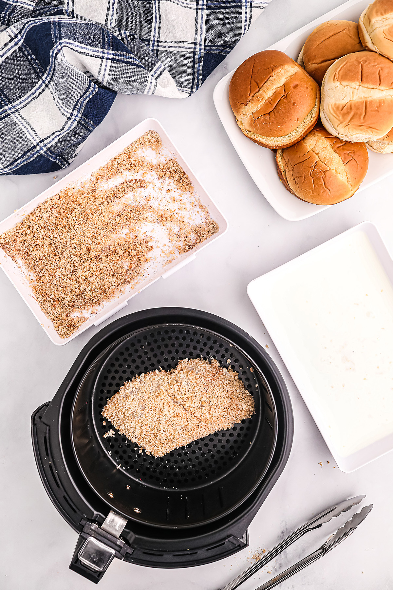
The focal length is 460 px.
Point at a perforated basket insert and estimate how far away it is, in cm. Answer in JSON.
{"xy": [196, 452], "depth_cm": 49.9}
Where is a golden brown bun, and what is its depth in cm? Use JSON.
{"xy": [274, 99], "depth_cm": 44.3}
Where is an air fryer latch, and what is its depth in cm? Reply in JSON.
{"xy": [99, 547], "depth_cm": 39.1}
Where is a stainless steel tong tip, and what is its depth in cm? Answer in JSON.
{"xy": [333, 512], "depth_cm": 50.3}
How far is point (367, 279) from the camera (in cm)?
51.1
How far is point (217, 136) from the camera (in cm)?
51.7
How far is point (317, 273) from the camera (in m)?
0.509
